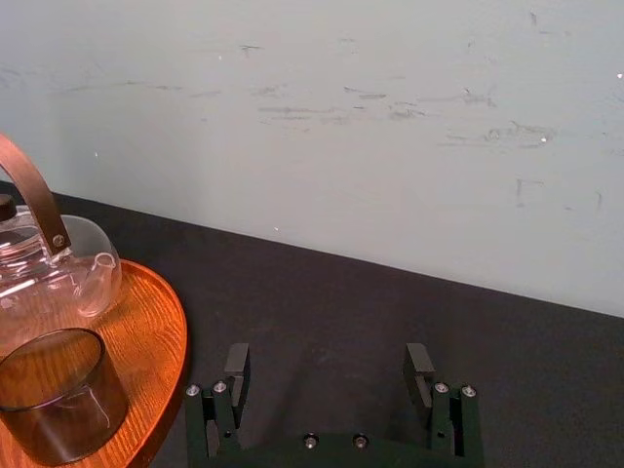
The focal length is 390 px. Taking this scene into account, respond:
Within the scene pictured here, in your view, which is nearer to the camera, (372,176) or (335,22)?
(335,22)

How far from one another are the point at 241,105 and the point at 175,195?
178mm

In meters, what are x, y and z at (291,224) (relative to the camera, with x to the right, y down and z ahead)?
(-0.028, -0.019, 0.471)

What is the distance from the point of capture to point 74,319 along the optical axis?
32.2cm

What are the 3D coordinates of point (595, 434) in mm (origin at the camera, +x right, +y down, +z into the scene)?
(195, 135, 264)

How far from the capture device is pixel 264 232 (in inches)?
19.47

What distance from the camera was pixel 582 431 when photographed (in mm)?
266

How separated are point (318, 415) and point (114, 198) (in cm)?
47.6

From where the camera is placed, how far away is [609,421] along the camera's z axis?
0.892 ft

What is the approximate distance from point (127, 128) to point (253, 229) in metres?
0.212

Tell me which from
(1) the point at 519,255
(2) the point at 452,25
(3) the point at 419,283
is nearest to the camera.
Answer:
(2) the point at 452,25

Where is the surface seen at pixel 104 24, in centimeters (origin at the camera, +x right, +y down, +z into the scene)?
(-23.9, -24.6, 43.4)

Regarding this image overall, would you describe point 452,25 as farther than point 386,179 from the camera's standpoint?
No

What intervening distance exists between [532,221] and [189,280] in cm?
35.7

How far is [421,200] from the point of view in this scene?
1.277 ft

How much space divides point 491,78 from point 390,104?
0.086 m

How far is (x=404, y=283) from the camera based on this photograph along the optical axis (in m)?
0.415

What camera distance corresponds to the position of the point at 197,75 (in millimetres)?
418

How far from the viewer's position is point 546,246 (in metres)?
0.361

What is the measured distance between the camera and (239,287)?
1.371 feet

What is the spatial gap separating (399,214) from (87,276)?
0.300 meters

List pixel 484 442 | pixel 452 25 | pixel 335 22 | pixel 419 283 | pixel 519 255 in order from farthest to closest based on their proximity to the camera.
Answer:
pixel 419 283
pixel 519 255
pixel 335 22
pixel 452 25
pixel 484 442

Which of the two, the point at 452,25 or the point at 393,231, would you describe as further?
the point at 393,231
